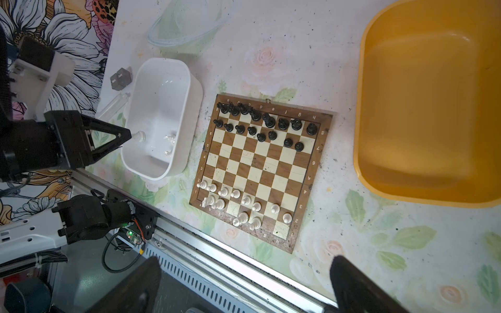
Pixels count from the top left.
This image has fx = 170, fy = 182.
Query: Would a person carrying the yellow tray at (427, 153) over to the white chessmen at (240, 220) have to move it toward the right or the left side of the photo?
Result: left
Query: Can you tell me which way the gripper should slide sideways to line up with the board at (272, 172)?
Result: right
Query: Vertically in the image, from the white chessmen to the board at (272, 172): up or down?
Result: up
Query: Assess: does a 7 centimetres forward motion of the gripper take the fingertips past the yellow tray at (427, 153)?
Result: nope
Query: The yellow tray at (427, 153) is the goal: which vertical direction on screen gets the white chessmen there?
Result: up
